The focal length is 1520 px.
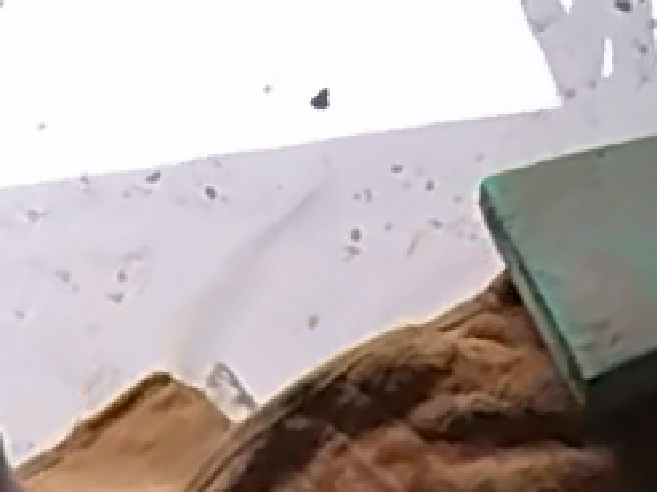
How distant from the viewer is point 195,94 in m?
0.576

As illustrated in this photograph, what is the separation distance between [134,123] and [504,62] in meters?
0.140

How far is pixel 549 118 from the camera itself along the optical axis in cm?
53.9

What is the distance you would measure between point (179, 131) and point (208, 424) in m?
0.134

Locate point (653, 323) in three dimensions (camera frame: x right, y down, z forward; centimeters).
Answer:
(9.4, 2.2, 43.7)

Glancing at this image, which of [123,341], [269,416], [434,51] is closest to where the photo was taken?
[269,416]

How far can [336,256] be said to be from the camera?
1.705 ft

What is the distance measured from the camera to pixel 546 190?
477mm

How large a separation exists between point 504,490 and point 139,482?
112 mm

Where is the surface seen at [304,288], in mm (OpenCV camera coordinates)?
(-8, 14, 510)

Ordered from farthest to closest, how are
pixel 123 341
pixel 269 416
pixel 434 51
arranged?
pixel 434 51 → pixel 123 341 → pixel 269 416

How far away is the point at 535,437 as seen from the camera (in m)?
0.458

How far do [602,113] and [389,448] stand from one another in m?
0.160

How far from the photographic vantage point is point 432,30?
590 mm

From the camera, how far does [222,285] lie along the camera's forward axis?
0.506 m

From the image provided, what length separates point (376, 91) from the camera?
0.562 m

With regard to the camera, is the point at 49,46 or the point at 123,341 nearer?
the point at 123,341

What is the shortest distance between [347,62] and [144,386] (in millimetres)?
156

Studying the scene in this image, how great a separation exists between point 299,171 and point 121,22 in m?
0.116

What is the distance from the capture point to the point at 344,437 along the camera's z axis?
1.526ft

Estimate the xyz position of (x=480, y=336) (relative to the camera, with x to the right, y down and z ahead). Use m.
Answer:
(0.048, 0.029, 0.481)

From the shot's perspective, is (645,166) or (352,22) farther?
(352,22)

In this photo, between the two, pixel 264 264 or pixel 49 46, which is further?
pixel 49 46
